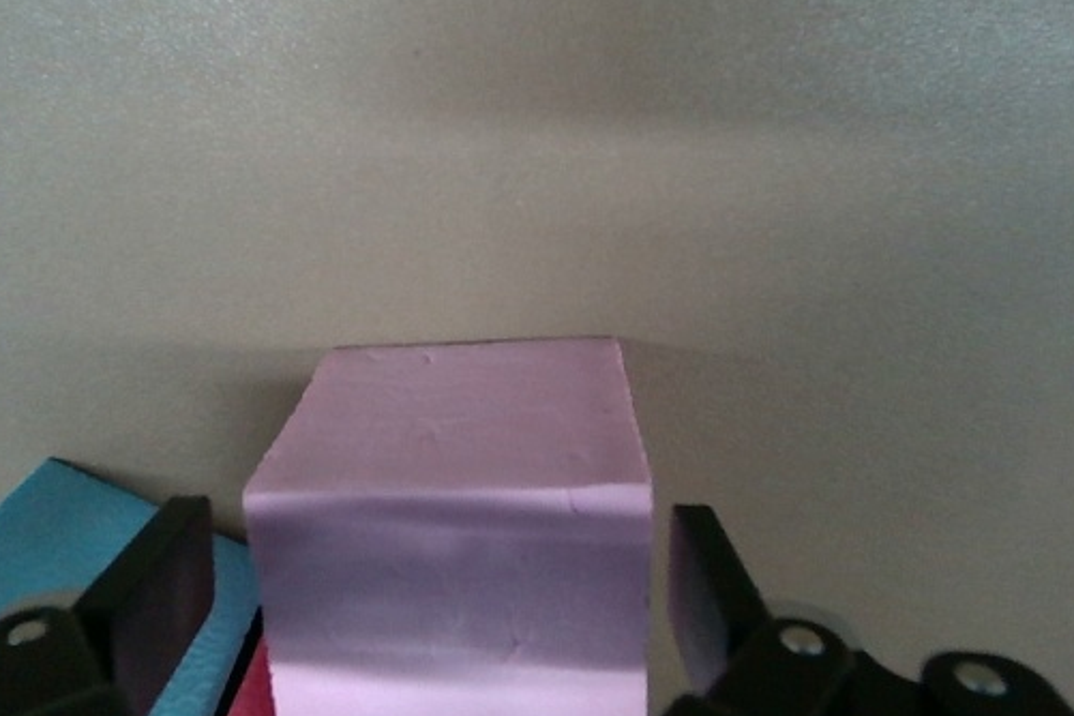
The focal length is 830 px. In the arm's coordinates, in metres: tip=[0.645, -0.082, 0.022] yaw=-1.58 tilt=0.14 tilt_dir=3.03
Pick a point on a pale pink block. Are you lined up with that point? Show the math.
Pale pink block: at (446, 552)
Where the gripper would land: (441, 550)
Gap right in the image ≈ 0.004 m
Gap up in the image ≈ 0.021 m
Image right, in the arm's axes = (cos(yaw), sin(yaw)) = (cos(-1.58), sin(-1.58)) = (-0.009, -1.000)
Image up, in the arm's axes = (-sin(yaw), cos(yaw)) = (1.000, -0.009)
Move = gap right × image right + gap up × image up = 0.004 × (-0.009, -1.000) + 0.021 × (1.000, -0.009) = (0.021, -0.004) m
Goal = tip + move = (0.645, -0.082) + (0.021, -0.004) = (0.666, -0.086) m
Distance to move = √(0.021² + (-0.004)²) = 0.021 m
Lined up (within 0.02 m)? 0.021 ≥ 0.02, so no
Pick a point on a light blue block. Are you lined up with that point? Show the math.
Light blue block: at (26, 560)
Where the gripper would land: (441, 550)
Gap right in the image ≈ -0.083 m
Gap up in the image ≈ 0.000 m
Image right, in the arm's axes = (cos(yaw), sin(yaw)) = (cos(-1.58), sin(-1.58)) = (-0.009, -1.000)
Image up, in the arm's axes = (-sin(yaw), cos(yaw)) = (1.000, -0.009)
Move = gap right × image right + gap up × image up = -0.083 × (-0.009, -1.000) + 0.000 × (1.000, -0.009) = (0.001, 0.083) m
Goal = tip + move = (0.645, -0.082) + (0.001, 0.083) = (0.646, 0.001) m
Distance to move = √(0.001² + 0.083²) = 0.083 m
Lined up (within 0.02 m)? 0.083 ≥ 0.02, so no
